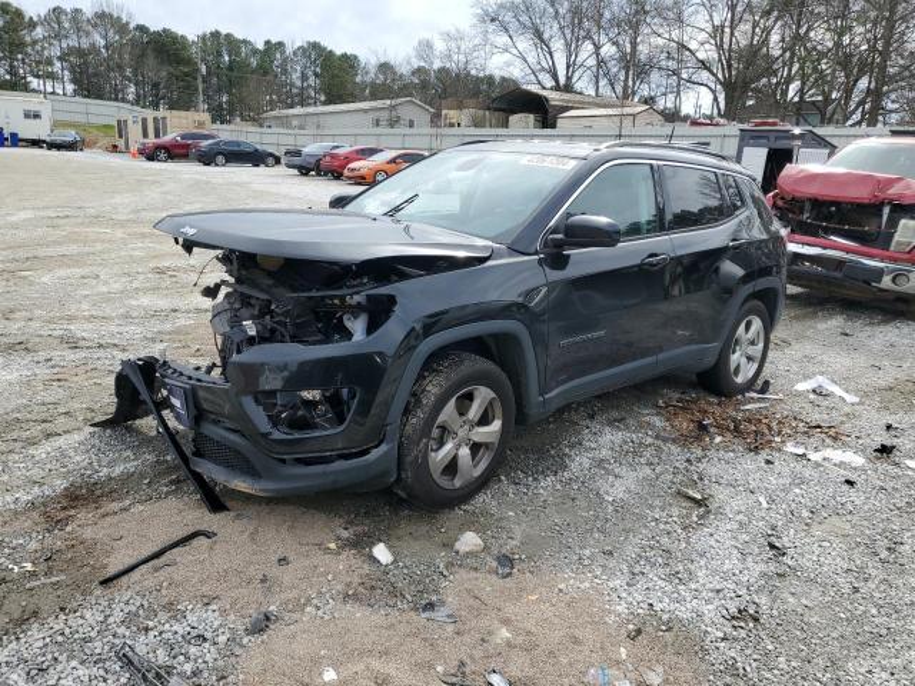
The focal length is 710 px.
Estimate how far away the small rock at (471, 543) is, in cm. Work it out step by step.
Endpoints: (453, 545), (484, 545)
True size ≈ 14.3 cm
Size in pixels = 484 − 453 = 31 px
Distance from the camera = focal length × true size / size in pixels = 710 × 14.3 / 31 = 327.5 cm
